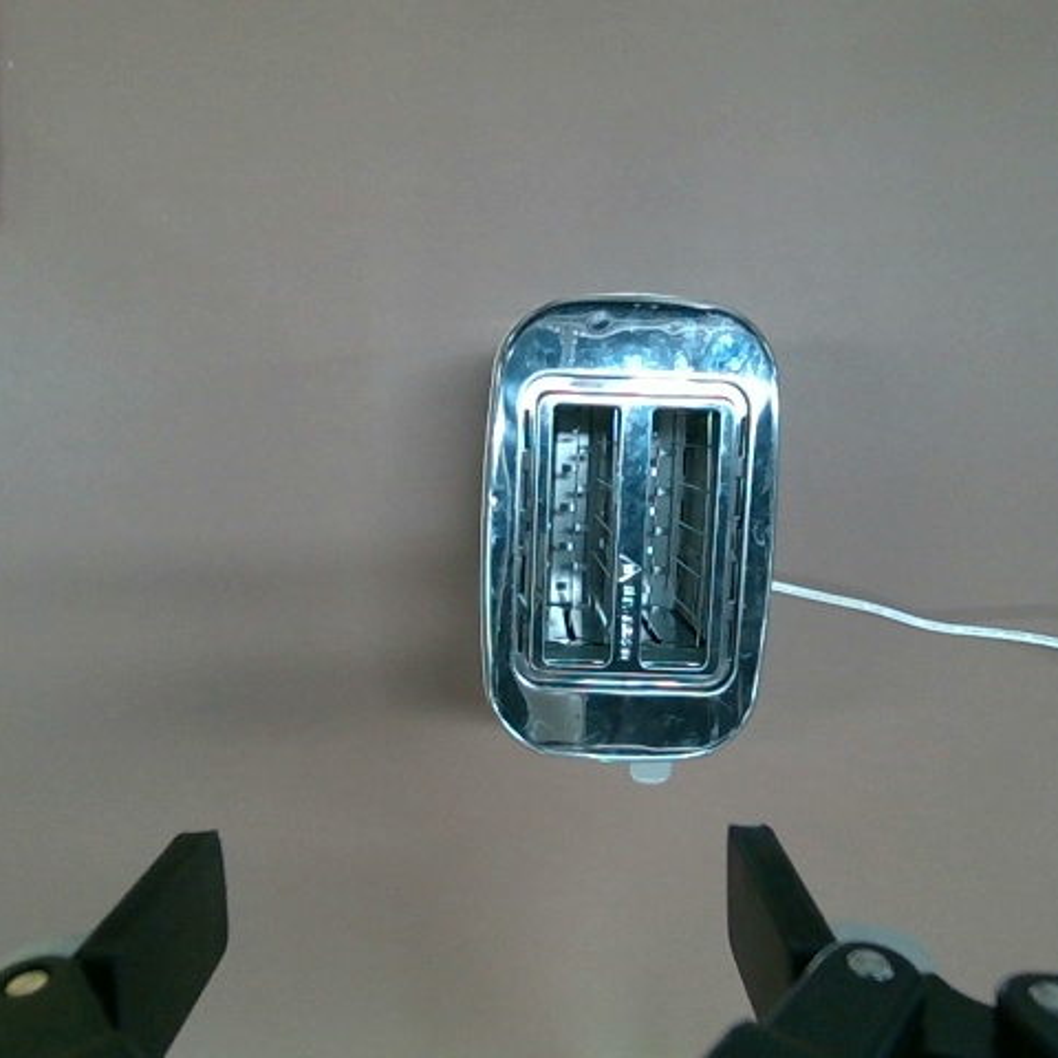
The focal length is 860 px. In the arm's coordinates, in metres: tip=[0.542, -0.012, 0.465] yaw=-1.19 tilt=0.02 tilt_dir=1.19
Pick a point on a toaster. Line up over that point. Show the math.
Toaster: at (635, 554)
Spot straight below the gripper: (515, 589)
Gap right in the picture ~ 0.064 m
Gap up in the picture ~ 0.018 m
Picture right, in the arm's axes = (cos(yaw), sin(yaw)) = (cos(-1.19), sin(-1.19)) = (0.372, -0.928)
Picture up, in the arm's axes = (-sin(yaw), cos(yaw)) = (0.928, 0.372)
Move = gap right * picture right + gap up * picture up = 0.064 * (0.372, -0.928) + 0.018 * (0.928, 0.372) = (0.041, -0.053) m
New position = tip + move = (0.542, -0.012) + (0.041, -0.053) = (0.583, -0.065) m
Length of the move = sqrt(0.041**2 + (-0.053)**2) = 0.067 m
Lined up to begin with (within 0.02 m)? 0.067 >= 0.02, so no
